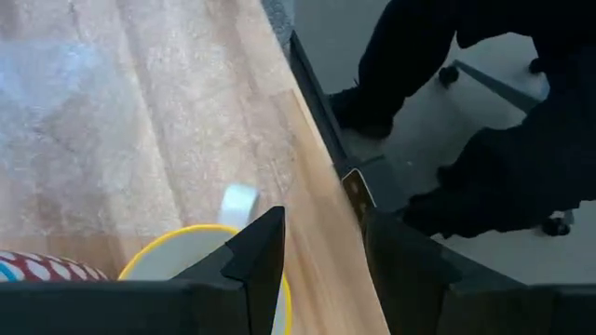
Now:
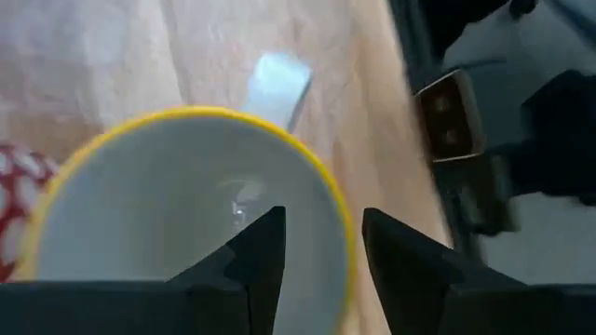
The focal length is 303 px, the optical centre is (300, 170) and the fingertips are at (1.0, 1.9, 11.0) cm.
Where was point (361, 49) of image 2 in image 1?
[301, 153]
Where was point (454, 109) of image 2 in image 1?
[363, 189]
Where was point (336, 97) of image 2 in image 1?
[288, 190]
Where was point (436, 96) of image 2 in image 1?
[352, 182]
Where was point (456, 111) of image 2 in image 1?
[364, 190]
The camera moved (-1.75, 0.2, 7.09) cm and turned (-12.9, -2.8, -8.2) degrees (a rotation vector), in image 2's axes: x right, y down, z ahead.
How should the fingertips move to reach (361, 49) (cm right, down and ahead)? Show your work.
In image 1: (301, 153)
Lens distortion: small
Corrected for the turn = (301, 153) rotated by (12.9, 2.8, 8.2) degrees = (324, 84)
Shift in x = 324 - 361 = -37 px
Pixels from centre = 324 - 300 = 24 px
Depth = (focal length * move right - pixels from centre * move ahead) / shift = (303 * (-1.75) - 24 * 7.09) / (-37) = (-530.25 - 170.16) / (-37) = -700.41 / (-37) = 18.9 cm
Right of the camera = (x - centre x) * depth / focal length = (361 - 300) * 18.9 / 303 = 3.8 cm
Down from the camera = (y - centre y) * depth / focal length = (49 - 170) * 18.9 / 303 = -7.5 cm
Offset = (right, down, depth) - fingertips = (3.8, -7.5, 18.9) - (1.0, 1.9, 11.0) = (2.8, -9.4, 7.9) cm
Between the fingers? no
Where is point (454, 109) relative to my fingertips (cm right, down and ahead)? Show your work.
In image 1: (363, 189)
Lens distortion: small
Corrected for the turn = (363, 189) rotated by (12.9, 2.8, 8.2) degrees = (381, 130)
Shift in x = 381 - 454 = -73 px
Pixels from centre = 381 - 300 = 81 px
Depth = (focal length * move right - pixels from centre * move ahead) / shift = (303 * (-1.75) - 81 * 7.09) / (-73) = (-530.25 - 574.29) / (-73) = -1104.54 / (-73) = 15.1 cm
Right of the camera = (x - centre x) * depth / focal length = (454 - 300) * 15.1 / 303 = 7.7 cm
Down from the camera = (y - centre y) * depth / focal length = (109 - 170) * 15.1 / 303 = -3.0 cm
Offset = (right, down, depth) - fingertips = (7.7, -3.0, 15.1) - (1.0, 1.9, 11.0) = (6.7, -4.9, 4.1) cm
Between the fingers? no
